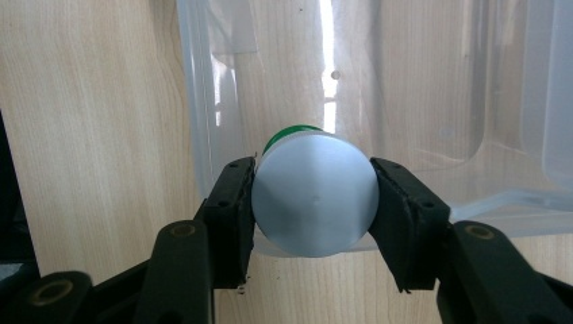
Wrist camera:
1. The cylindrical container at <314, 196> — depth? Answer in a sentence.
The cylindrical container at <314, 196> appears at a camera distance of 8.5 centimeters.
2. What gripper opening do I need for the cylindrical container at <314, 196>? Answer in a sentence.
The width of the cylindrical container at <314, 196> is 3.8 centimeters.
